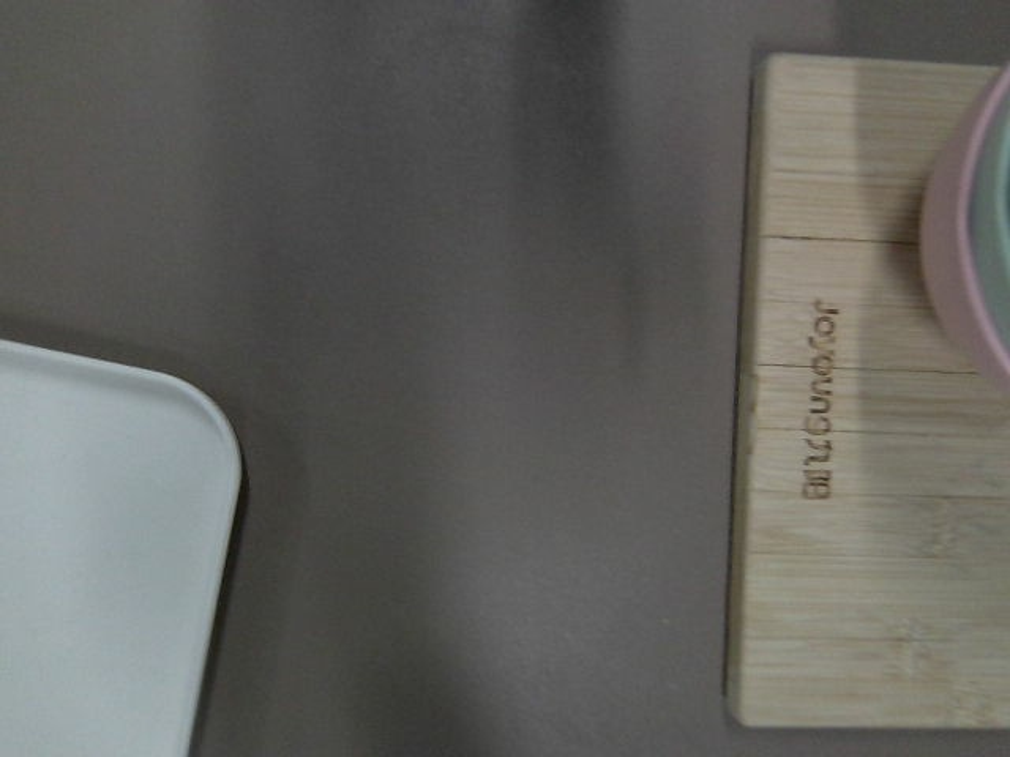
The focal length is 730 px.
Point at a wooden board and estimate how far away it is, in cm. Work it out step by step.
Position in the image: (871, 582)
Edges: (868, 60), (868, 726)
Span in pixels = 726 − 60 = 666 px
Actual span ≈ 23.9 cm
Distance = focal length × actual span ÷ span in pixels = 730 × 23.9 ÷ 666 = 26.2 cm
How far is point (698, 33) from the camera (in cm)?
25.8
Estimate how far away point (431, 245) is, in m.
0.26
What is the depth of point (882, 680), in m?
0.27
